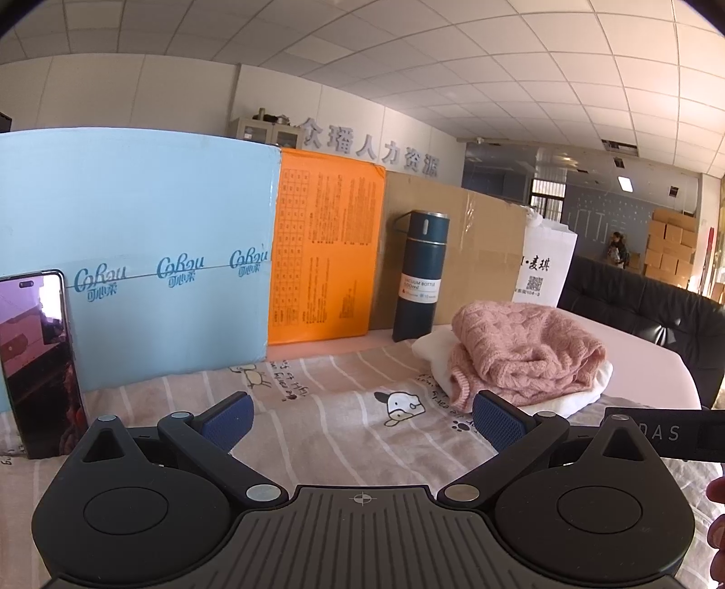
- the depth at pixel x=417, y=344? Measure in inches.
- approximately 16.9 in
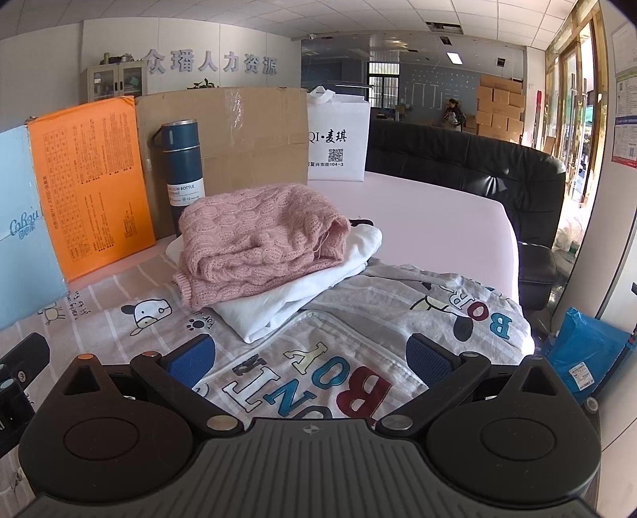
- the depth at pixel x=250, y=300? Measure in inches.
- approximately 12.1 in
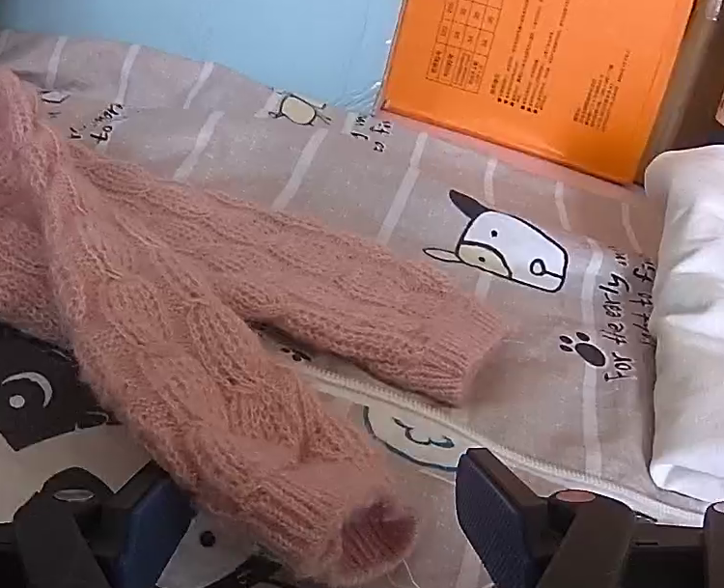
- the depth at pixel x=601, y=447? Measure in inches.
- approximately 8.7 in
